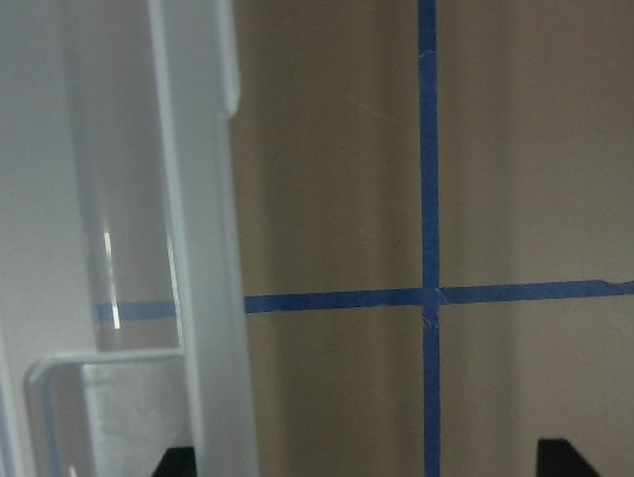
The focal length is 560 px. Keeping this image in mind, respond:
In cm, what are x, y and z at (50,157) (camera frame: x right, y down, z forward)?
(-14.4, -4.4, 30.3)

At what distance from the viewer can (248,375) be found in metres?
0.32

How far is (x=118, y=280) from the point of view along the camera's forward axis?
0.31 m

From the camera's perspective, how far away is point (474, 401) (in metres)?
0.33

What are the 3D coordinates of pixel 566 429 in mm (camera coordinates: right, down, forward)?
(151, 116, 331)

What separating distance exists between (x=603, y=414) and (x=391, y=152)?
204mm

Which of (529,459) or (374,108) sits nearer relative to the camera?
(374,108)

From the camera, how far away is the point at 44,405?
319mm

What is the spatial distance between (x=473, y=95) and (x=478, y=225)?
0.236ft

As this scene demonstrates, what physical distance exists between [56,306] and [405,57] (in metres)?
0.24

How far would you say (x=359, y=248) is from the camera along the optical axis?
31.4cm

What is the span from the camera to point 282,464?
1.080 ft

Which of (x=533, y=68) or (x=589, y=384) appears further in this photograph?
(x=589, y=384)

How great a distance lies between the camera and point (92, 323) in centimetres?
31.5

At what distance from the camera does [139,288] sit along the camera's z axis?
0.31 m

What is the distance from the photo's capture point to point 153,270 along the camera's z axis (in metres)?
0.31

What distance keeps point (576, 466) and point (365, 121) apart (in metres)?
0.22

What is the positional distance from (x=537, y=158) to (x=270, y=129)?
0.491 ft

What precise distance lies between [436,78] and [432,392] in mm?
180

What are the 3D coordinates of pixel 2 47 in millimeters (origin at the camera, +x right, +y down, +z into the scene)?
(-165, -100, 295)
